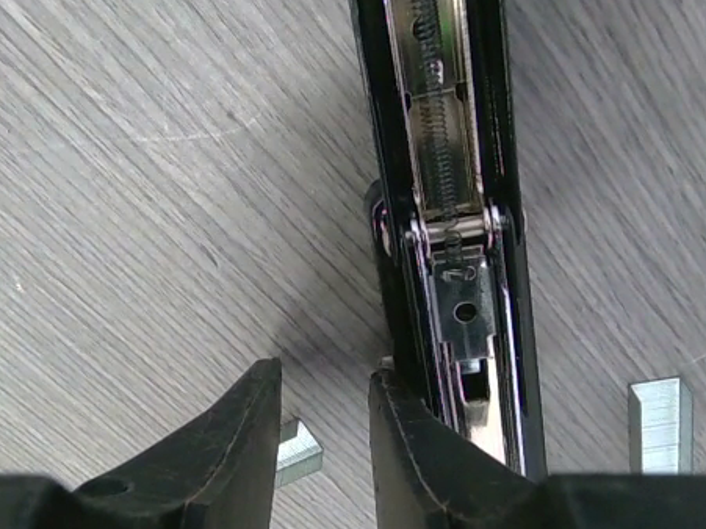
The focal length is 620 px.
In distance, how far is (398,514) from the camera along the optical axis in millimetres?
82

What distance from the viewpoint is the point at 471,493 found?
0.072m

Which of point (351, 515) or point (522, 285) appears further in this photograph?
point (351, 515)

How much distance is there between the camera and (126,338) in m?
0.151

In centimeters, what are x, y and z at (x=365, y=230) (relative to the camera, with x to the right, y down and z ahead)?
(0.3, -0.7, 13.8)

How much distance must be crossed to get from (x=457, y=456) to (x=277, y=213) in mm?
71

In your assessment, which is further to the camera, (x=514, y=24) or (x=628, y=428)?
(x=628, y=428)

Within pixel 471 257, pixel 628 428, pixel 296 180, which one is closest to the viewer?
pixel 471 257

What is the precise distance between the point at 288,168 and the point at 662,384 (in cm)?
10.4

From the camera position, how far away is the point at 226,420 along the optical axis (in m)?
0.102

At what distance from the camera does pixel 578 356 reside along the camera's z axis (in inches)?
5.88

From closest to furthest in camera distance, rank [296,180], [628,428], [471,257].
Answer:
[471,257], [296,180], [628,428]

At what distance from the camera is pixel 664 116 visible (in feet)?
0.417

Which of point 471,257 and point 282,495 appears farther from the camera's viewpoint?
point 282,495

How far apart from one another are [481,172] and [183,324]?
82mm

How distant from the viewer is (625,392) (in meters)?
0.153

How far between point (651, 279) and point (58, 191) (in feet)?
0.445

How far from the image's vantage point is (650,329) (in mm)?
146

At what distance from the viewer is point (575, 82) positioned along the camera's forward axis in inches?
4.92

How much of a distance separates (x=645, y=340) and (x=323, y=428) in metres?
0.083

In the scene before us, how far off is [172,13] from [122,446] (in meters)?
0.112

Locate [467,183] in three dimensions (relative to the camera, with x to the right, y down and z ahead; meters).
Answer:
(0.020, -0.014, 0.109)

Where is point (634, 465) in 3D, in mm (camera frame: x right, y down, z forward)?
(74, 53, 160)
